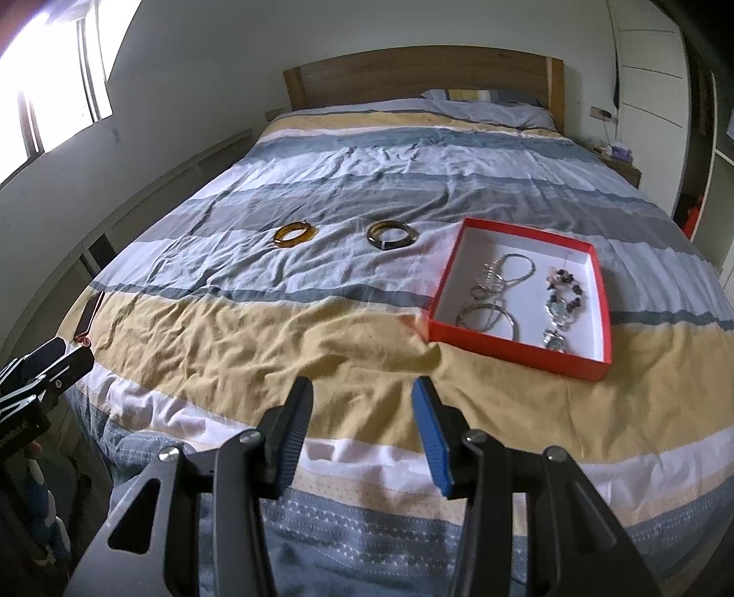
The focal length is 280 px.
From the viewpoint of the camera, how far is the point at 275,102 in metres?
1.608

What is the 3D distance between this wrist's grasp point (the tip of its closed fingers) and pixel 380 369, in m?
0.148

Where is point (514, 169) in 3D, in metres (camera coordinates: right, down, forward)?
(0.412, -0.379, 0.613)

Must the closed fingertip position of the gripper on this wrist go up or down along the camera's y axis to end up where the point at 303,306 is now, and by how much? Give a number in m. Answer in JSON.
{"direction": "up", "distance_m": 0.040}

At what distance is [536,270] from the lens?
33.3cm

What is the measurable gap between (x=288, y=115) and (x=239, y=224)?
1.248 meters

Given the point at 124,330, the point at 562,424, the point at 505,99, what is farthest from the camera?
the point at 505,99

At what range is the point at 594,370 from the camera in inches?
8.00

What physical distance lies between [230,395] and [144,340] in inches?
9.94

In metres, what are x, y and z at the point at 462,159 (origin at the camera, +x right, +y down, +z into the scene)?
(0.286, -0.430, 0.692)

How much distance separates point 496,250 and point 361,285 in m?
0.205

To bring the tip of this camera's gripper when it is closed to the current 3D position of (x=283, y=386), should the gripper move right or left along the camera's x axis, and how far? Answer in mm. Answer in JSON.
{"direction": "left", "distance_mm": 78}

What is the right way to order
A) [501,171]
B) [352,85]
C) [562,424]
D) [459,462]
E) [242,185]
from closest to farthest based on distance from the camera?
[459,462], [562,424], [501,171], [242,185], [352,85]

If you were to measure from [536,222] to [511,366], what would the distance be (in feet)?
0.995

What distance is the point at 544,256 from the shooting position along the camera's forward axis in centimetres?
34.7

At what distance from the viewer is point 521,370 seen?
0.243m

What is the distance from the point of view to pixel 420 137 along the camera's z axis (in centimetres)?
91.9

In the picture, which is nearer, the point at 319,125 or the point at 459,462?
the point at 459,462

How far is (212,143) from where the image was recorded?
149.6 centimetres

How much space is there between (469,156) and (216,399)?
0.857 meters

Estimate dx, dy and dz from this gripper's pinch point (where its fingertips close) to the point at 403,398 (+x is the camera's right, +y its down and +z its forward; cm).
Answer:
(3.5, 4.4, 11.3)

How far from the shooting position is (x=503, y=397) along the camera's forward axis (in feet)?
0.747

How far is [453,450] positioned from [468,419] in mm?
171

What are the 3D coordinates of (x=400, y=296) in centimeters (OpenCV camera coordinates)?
(4.5, -1.6, 33.9)

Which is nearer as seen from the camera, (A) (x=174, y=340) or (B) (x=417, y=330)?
(B) (x=417, y=330)

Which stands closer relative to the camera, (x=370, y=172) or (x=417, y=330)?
(x=417, y=330)

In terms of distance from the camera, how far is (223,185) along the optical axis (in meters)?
0.862
